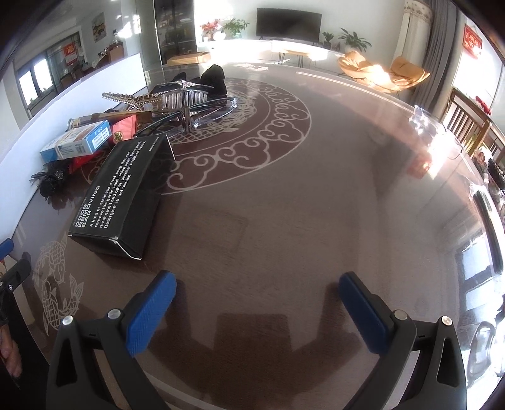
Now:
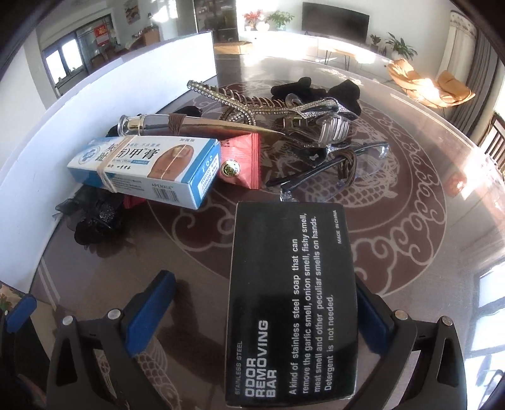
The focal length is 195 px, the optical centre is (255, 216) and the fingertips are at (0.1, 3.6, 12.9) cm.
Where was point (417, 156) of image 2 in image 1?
[286, 105]
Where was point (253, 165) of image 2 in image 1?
[132, 133]
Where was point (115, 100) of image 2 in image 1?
[75, 112]
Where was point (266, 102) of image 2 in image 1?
[147, 95]
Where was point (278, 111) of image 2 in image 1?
[154, 99]
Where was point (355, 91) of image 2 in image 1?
[220, 73]
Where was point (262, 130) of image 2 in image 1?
[138, 112]
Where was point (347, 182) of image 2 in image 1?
[186, 127]
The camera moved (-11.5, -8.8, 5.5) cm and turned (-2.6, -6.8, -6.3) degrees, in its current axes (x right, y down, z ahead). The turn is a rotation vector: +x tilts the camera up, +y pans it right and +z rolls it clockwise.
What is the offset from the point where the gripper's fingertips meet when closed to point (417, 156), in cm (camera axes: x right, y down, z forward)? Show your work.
In image 1: (286, 105)
Lens distortion: too large to triangulate
Depth by eye ≈ 17.5 cm
Right of the camera ≈ 20.6 cm
Down from the camera ≈ -7.6 cm
From the fingertips = (right, down, depth) - fingertips = (20.6, -7.6, 17.5) - (0.1, 3.6, 12.9) = (20.5, -11.2, 4.6) cm
Would closing now pinch that exact spot? no
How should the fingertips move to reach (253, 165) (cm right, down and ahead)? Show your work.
In image 1: (132, 133)
Lens distortion: too large to triangulate
Depth by eye ≈ 14.5 cm
Right of the camera = (x - centre x) · depth / focal length = (253 - 255) · 14.5 / 195 = -0.1 cm
Down from the camera = (y - centre y) · depth / focal length = (165 - 216) · 14.5 / 195 = -3.8 cm
From the fingertips = (right, down, depth) - fingertips = (-0.1, -3.8, 14.5) - (0.1, 3.6, 12.9) = (-0.2, -7.4, 1.6) cm
Would closing now pinch that exact spot? no
